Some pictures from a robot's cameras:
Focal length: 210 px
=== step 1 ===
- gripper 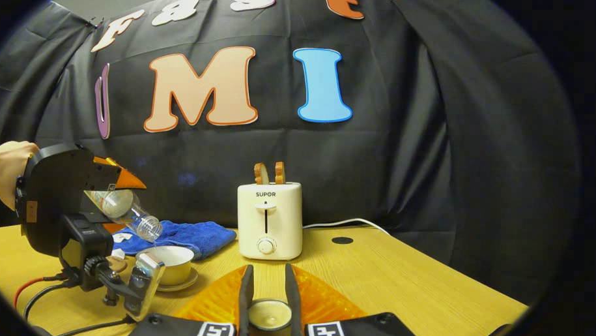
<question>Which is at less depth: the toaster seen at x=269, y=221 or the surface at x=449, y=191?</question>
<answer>The toaster seen at x=269, y=221</answer>
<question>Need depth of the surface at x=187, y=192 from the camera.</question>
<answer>Approximately 59.0 cm</answer>
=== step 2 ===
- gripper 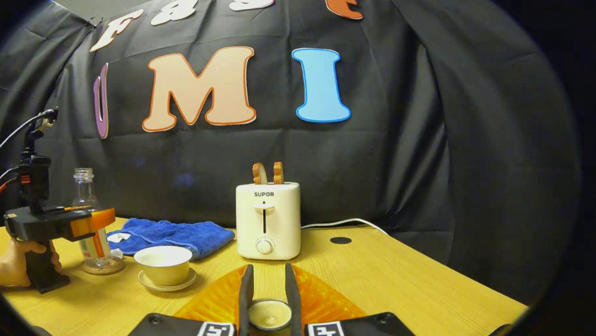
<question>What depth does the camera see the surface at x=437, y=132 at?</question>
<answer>Approximately 58.4 cm</answer>
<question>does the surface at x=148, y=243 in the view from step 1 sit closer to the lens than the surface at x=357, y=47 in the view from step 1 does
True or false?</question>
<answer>True</answer>
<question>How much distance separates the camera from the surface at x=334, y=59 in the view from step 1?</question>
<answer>Approximately 61.3 cm</answer>
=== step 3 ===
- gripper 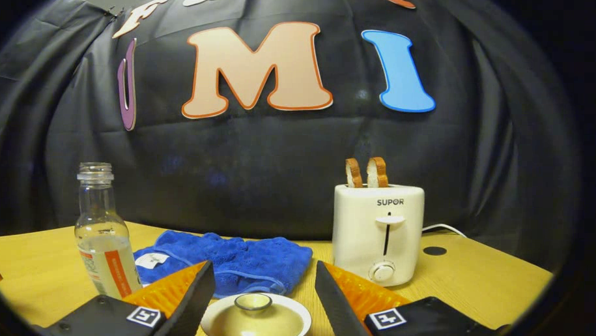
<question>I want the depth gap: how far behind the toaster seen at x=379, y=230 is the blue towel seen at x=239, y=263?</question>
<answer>Approximately 4.5 cm</answer>
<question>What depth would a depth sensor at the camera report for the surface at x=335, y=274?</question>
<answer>Approximately 12.1 cm</answer>
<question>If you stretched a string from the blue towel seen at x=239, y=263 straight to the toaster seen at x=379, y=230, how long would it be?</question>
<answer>Approximately 21.8 cm</answer>
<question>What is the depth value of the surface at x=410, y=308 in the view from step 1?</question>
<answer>Approximately 17.8 cm</answer>
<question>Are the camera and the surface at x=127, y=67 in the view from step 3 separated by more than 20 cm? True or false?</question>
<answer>True</answer>
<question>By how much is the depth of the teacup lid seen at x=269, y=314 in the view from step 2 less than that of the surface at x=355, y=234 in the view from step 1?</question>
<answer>45.9 cm</answer>
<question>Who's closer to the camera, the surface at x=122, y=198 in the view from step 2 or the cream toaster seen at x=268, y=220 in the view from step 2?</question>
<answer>The cream toaster seen at x=268, y=220 in the view from step 2</answer>
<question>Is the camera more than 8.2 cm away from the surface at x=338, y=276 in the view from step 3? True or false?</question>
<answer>True</answer>
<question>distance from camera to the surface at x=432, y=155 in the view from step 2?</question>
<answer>Approximately 58.8 cm</answer>
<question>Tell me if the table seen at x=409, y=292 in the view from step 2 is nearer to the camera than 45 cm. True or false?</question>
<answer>True</answer>
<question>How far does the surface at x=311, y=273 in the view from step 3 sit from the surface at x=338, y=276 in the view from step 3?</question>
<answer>Approximately 24.5 cm</answer>
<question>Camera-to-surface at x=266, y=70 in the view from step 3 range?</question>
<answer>Approximately 46.2 cm</answer>
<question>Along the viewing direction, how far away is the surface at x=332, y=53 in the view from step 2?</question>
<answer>Approximately 61.6 cm</answer>
